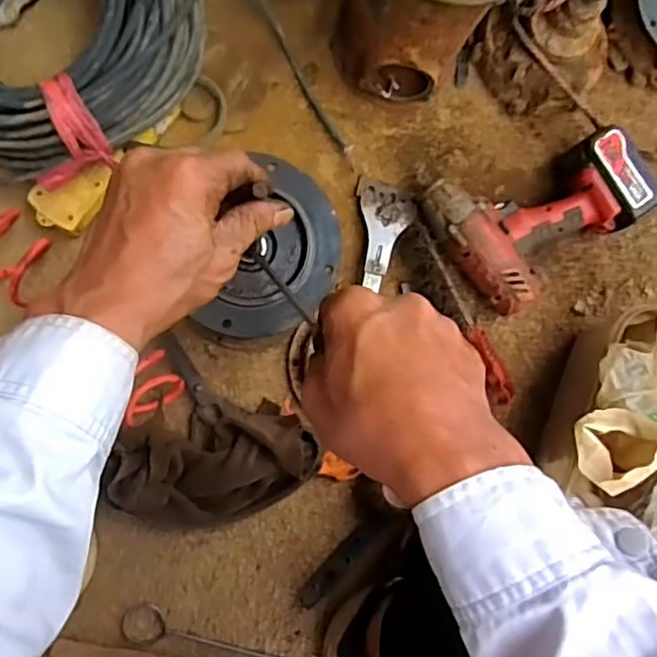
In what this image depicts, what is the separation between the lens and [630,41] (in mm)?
783

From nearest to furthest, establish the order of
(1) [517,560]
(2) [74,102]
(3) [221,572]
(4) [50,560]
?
(1) [517,560] → (4) [50,560] → (2) [74,102] → (3) [221,572]

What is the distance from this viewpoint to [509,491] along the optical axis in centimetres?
24.4

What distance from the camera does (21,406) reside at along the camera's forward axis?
270 mm

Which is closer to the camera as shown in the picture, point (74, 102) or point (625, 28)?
point (74, 102)

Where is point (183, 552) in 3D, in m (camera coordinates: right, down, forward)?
(-0.151, 0.236, 0.645)

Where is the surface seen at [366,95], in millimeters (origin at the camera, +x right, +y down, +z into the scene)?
(41, -255, 728)

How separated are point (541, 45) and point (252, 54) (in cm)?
30.8

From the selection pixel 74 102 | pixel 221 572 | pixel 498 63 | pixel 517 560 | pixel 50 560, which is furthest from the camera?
pixel 498 63

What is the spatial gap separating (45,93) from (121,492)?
365mm

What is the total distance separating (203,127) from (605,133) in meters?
0.427

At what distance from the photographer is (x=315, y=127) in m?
0.711

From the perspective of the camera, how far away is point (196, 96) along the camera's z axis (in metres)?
0.684

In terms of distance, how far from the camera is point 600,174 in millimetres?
695

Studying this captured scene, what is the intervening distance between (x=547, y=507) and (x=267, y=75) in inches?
22.74

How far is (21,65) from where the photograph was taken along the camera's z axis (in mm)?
663

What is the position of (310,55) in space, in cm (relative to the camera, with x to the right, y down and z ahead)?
(-2.0, -29.1, 70.8)

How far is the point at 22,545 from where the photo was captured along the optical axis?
0.885ft

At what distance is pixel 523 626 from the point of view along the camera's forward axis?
0.745 feet

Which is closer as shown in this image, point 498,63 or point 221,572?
point 221,572

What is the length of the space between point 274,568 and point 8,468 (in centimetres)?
45.1

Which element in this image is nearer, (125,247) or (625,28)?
(125,247)

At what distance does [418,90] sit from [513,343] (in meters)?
0.292
